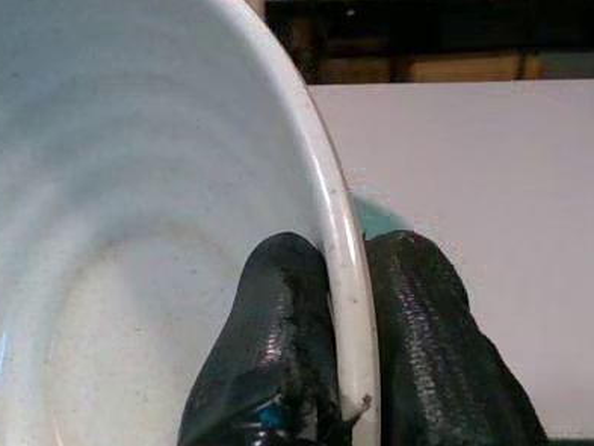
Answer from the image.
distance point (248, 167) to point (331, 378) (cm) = 5.5
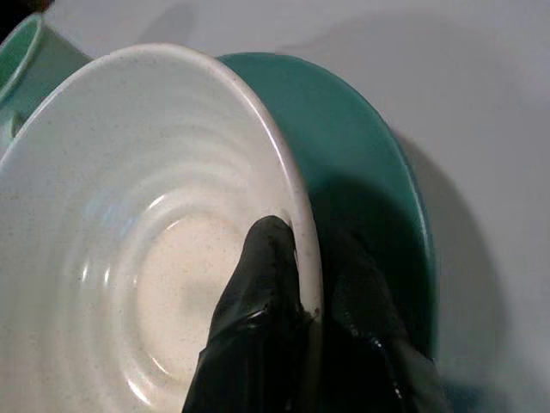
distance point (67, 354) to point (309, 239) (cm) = 13.2
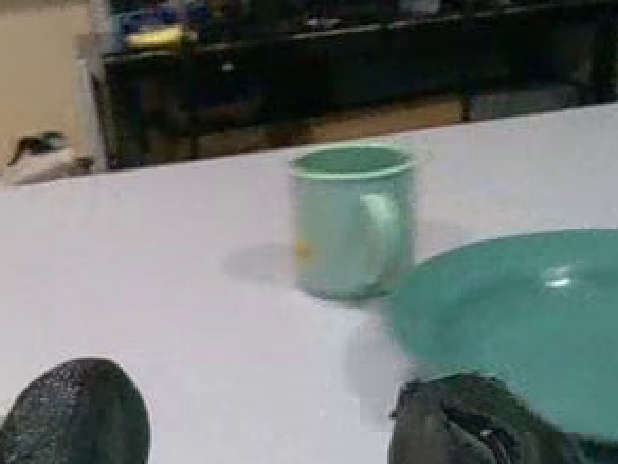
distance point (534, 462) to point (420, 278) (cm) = 39.8
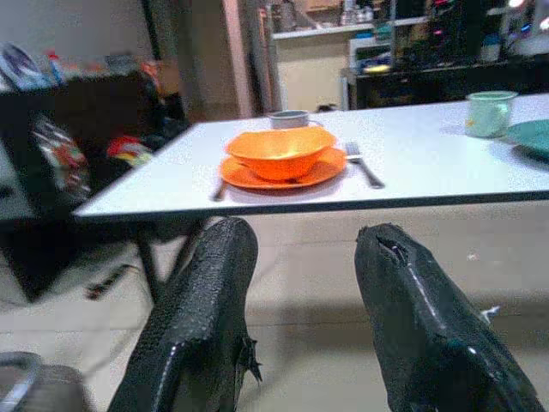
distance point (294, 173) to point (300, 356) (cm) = 69.8
